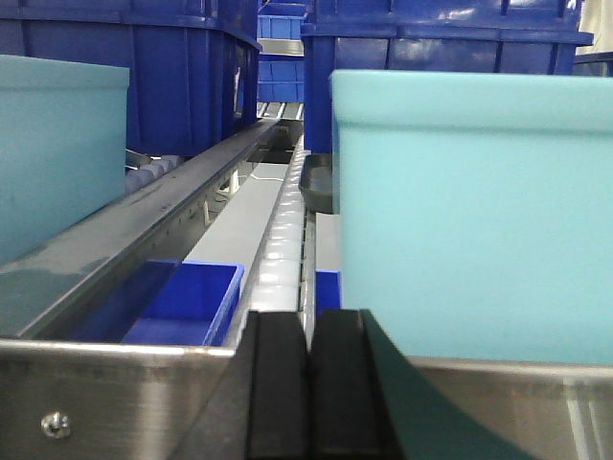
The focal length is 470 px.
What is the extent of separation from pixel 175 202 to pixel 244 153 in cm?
30.4

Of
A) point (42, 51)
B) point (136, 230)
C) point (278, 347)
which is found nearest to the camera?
point (278, 347)

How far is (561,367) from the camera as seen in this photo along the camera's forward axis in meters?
0.195

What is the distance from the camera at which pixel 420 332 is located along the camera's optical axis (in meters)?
0.223

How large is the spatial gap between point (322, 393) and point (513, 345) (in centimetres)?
16.9

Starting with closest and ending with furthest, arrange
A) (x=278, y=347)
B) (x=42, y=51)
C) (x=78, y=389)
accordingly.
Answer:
(x=278, y=347), (x=78, y=389), (x=42, y=51)

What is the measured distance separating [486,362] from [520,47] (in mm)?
501

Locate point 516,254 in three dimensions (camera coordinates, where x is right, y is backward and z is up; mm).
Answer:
(89, -202, -17)

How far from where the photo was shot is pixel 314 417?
79mm

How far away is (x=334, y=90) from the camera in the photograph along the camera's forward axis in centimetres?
18.4

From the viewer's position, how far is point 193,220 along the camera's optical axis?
43.2 centimetres

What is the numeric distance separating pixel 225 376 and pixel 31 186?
0.272m

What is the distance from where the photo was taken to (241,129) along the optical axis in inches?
30.70

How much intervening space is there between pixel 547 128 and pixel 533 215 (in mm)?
36

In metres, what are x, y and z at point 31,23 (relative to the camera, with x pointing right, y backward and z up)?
(-0.328, -0.568, 0.228)

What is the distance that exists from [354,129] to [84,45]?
1.677 ft

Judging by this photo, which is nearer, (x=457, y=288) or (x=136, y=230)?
(x=457, y=288)

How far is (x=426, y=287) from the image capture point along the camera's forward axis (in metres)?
0.211

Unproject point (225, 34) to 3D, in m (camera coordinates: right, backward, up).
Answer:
(-0.108, -0.636, 0.240)

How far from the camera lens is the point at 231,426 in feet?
0.244

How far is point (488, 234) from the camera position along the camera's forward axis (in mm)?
198

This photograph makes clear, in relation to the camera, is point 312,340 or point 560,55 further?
point 560,55

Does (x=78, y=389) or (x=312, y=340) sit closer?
(x=312, y=340)
